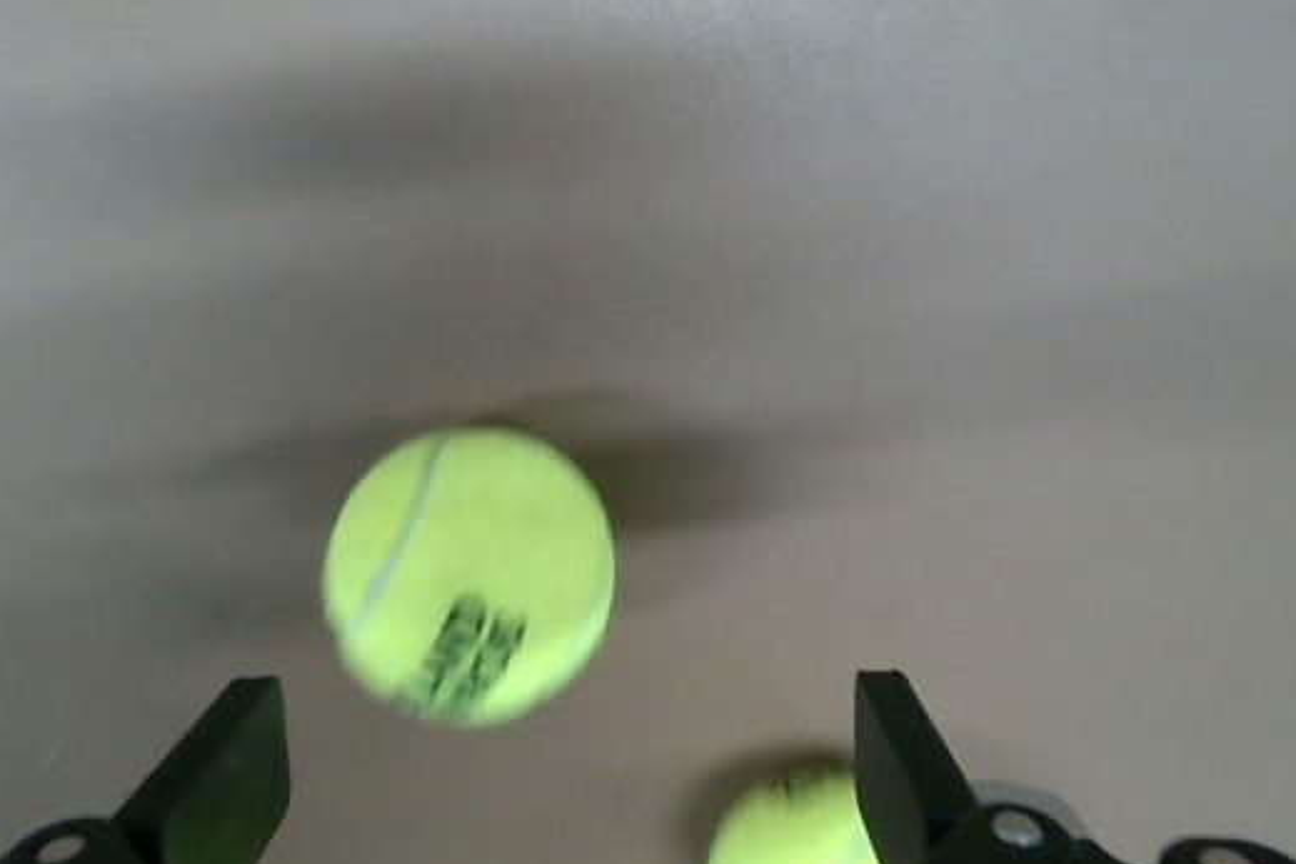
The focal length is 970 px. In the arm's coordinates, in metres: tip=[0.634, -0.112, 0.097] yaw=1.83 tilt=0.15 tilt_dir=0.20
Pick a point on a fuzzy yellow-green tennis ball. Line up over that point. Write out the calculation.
Fuzzy yellow-green tennis ball: at (470, 545)
Going straight down, the gripper lands at: (588, 525)
Gap right in the image: about -0.025 m
Gap up in the image: about 0.002 m
Image right, in the arm's axes = (cos(yaw), sin(yaw)) = (cos(1.83), sin(1.83)) = (-0.256, 0.967)
Image up, in the arm's axes = (-sin(yaw), cos(yaw)) = (-0.967, -0.256)
Move = gap right * image right + gap up * image up = -0.025 * (-0.256, 0.967) + 0.002 * (-0.967, -0.256) = (0.004, -0.025) m
Goal = tip + move = (0.634, -0.112) + (0.004, -0.025) = (0.638, -0.137) m
Distance to move = sqrt(0.004^2 + (-0.025)^2) = 0.025 m
Lined up before the move (within 0.02 m)? 0.025 >= 0.02, so no
